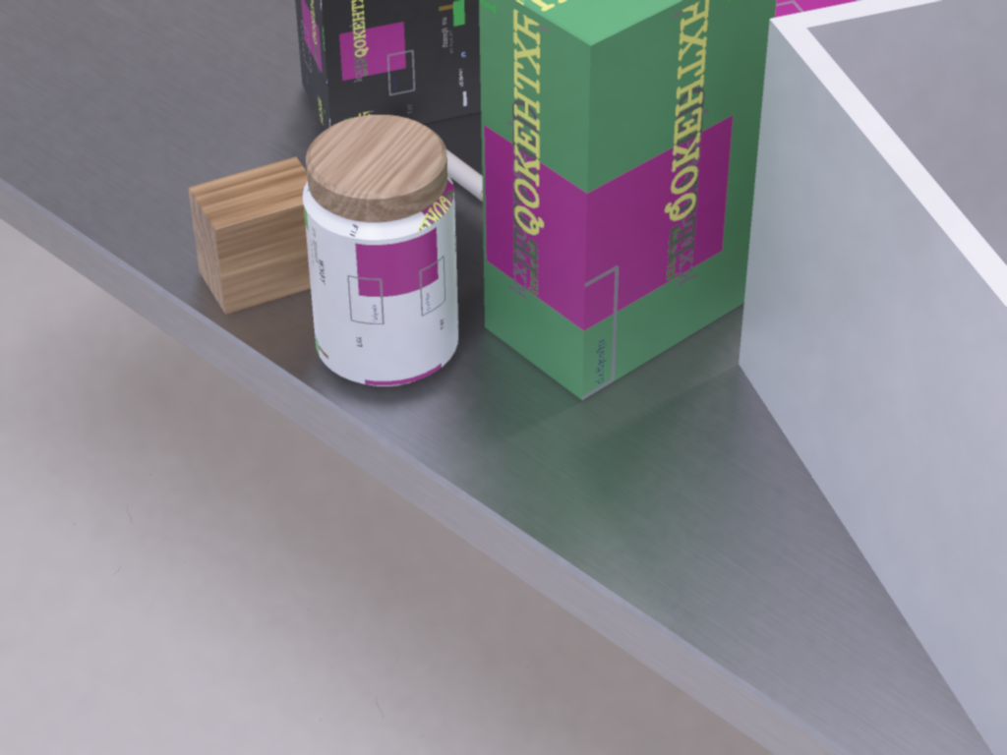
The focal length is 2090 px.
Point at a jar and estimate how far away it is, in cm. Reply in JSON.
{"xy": [382, 250], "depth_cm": 82.1}
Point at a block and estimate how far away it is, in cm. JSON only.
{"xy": [252, 234], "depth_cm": 89.2}
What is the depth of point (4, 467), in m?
1.741
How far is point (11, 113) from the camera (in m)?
1.029
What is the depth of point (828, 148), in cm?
74.9
